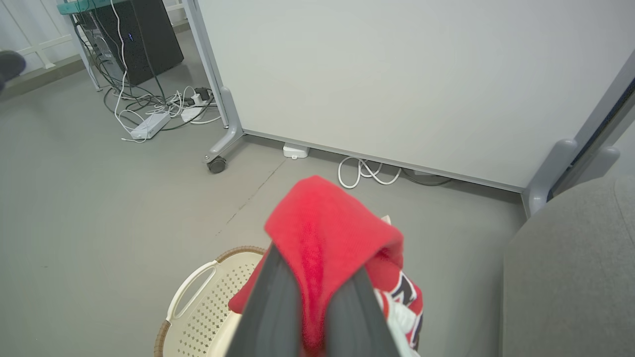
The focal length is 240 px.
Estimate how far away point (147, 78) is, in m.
1.635
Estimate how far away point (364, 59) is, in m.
0.574
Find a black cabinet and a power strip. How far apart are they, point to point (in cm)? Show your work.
Black cabinet: pixel (144, 34), depth ≈ 156.8 cm
Power strip: pixel (146, 126), depth ≈ 111.1 cm
Difference across the image ≈ 80.4 cm
Depth difference = 156.8 - 111.1 = 45.7 cm
Distance = sqrt(difference across the image^2 + depth difference^2) = sqrt(80.4^2 + 45.7^2) = 92.5 cm
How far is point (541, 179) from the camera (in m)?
0.574
